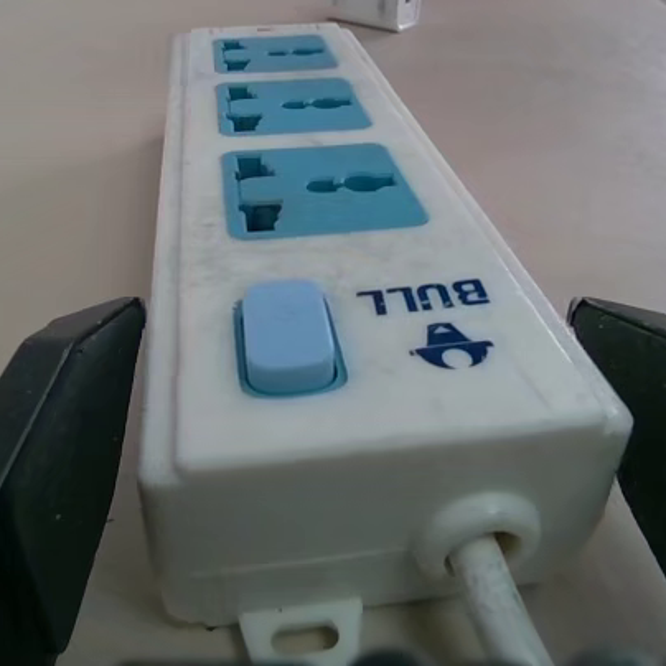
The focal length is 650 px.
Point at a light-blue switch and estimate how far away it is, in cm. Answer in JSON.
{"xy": [287, 335], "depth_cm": 7.9}
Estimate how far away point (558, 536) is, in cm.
8.2
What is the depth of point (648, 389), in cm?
8.1
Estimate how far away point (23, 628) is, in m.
0.066
